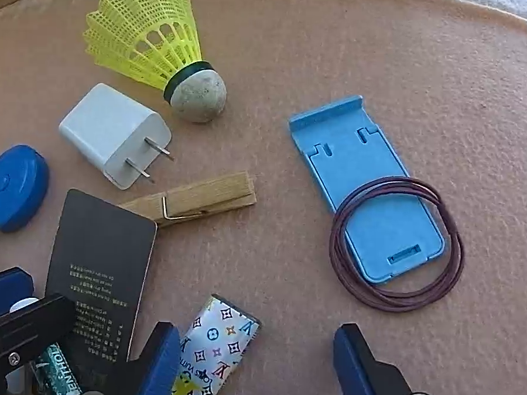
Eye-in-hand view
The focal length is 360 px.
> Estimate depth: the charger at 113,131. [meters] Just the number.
0.143
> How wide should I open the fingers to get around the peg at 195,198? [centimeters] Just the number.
1.4
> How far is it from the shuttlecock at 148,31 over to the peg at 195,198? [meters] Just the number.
0.083
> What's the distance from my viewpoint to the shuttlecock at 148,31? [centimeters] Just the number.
14.0
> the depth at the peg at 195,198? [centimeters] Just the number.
13.7
